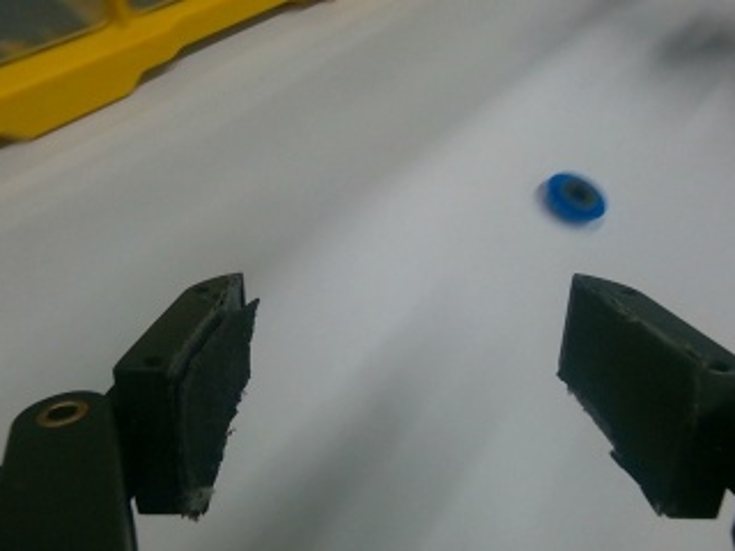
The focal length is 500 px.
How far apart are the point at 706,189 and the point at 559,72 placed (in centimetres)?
10.8

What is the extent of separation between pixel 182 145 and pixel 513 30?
0.228 metres

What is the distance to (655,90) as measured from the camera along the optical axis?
31.2 cm

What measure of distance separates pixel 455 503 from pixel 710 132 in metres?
0.277

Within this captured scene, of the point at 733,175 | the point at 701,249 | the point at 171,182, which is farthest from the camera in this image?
the point at 733,175

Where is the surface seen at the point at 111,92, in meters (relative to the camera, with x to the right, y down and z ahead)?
(-0.116, -0.083, 0.224)

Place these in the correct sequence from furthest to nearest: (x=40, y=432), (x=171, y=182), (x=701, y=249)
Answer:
(x=701, y=249), (x=171, y=182), (x=40, y=432)

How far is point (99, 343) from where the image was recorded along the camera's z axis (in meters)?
0.168

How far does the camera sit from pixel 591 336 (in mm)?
92

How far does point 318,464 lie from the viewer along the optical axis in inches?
6.25

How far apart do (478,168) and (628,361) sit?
176mm

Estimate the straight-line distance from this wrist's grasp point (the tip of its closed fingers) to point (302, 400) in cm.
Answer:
7.2

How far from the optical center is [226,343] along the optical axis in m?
0.087

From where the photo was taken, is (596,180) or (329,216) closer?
(329,216)

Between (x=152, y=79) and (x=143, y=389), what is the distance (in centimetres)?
21.9

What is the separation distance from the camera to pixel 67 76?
204 mm

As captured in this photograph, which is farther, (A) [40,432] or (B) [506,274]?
(B) [506,274]

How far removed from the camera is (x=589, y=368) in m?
0.093

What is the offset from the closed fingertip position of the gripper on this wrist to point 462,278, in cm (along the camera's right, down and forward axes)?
(3.1, -0.6, 9.4)

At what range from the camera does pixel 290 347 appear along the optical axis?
179 millimetres

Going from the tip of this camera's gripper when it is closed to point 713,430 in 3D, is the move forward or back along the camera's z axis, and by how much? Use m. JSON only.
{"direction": "back", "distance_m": 0.044}

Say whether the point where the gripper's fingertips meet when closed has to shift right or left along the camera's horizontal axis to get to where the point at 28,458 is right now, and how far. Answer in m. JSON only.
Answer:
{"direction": "left", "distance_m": 0.048}

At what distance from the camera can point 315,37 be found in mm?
281

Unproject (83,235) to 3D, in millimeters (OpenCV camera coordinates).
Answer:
(-109, -15, 189)

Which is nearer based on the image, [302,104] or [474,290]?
[474,290]

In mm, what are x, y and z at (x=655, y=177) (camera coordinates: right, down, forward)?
(154, -52, 266)

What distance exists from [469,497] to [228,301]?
113mm
